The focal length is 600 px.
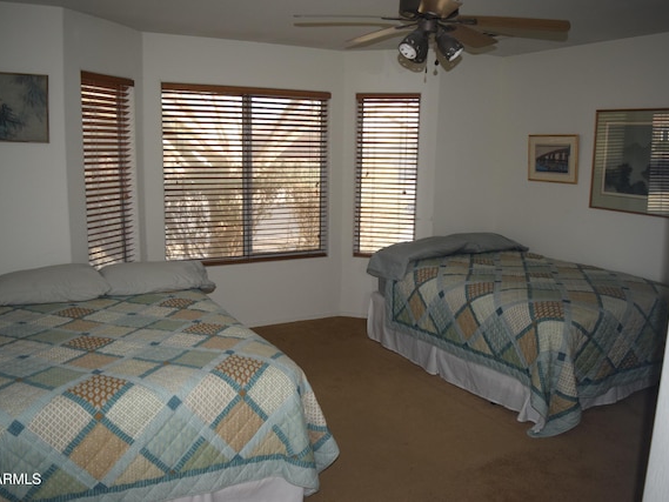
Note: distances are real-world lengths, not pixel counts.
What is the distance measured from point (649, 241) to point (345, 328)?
8.00 feet

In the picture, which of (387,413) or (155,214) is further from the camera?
(155,214)

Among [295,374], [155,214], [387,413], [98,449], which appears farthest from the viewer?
[155,214]

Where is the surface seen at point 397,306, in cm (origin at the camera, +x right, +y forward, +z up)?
(47, 444, -41)

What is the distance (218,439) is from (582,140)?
3.68 meters

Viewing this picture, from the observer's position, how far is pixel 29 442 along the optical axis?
2.11 m

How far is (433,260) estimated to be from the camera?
4526 millimetres

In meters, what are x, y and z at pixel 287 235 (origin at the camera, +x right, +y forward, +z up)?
(-0.41, 5.22, 0.13)

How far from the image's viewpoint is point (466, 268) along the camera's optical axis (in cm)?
433

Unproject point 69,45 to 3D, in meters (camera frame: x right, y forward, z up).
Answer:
(-1.67, 3.77, 1.30)

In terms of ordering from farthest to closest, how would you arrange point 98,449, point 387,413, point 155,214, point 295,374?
point 155,214, point 387,413, point 295,374, point 98,449

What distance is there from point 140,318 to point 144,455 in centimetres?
103

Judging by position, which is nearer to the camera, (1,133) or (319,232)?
(1,133)

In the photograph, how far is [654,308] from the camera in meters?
3.65

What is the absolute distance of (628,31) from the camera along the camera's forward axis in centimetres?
404

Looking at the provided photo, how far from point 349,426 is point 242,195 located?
228 cm

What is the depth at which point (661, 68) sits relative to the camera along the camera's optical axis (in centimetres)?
407

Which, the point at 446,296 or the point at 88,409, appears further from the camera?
the point at 446,296

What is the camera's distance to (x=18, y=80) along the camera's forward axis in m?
3.62

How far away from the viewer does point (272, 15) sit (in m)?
3.83

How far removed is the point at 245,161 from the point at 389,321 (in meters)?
1.76

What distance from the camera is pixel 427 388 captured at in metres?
3.96

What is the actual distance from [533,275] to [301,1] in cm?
236
